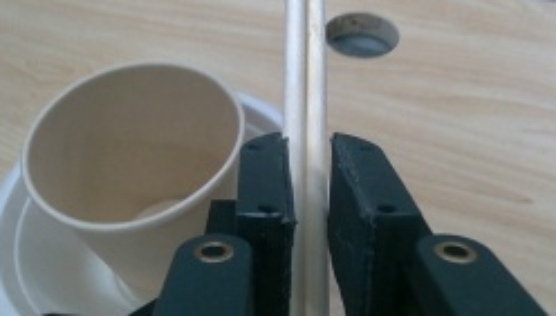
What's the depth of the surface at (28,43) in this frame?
The depth is 33.2 centimeters.

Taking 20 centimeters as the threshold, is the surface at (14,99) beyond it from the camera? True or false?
True.

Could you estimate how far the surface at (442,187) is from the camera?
Depth: 24.8 centimeters.

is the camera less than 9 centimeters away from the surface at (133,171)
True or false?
False.

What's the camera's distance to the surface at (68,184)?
17.6 centimeters.

